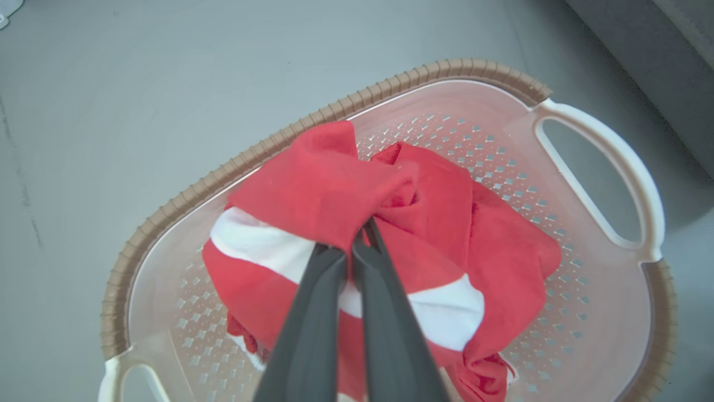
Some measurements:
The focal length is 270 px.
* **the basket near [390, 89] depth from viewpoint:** 7.1 inches
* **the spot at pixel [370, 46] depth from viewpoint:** 14.1 inches
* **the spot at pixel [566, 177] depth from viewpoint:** 6.9 inches
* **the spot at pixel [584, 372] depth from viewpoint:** 6.3 inches
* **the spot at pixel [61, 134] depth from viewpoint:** 12.6 inches
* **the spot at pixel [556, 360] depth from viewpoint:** 7.1 inches
